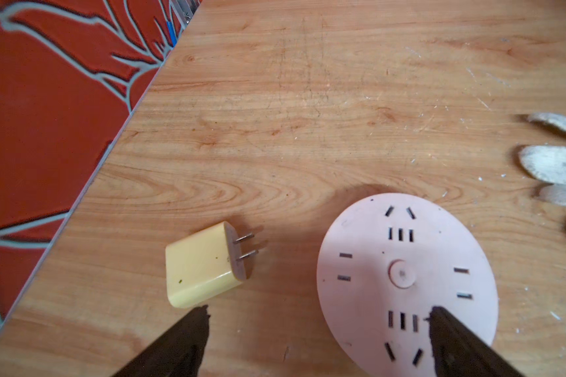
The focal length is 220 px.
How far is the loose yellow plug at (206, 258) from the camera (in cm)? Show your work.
Actual size ≈ 4.3 cm
Opposite edges: (195, 233), (221, 293)
Apparent size = √((221 − 195)² + (293 − 233)²) = 65 px
Depth = focal length × actual size ÷ apparent size = 220 × 4.3 ÷ 65 = 14.6 cm
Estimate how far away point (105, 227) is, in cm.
19.6
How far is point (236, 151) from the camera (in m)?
0.22
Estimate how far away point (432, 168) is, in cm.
18.6
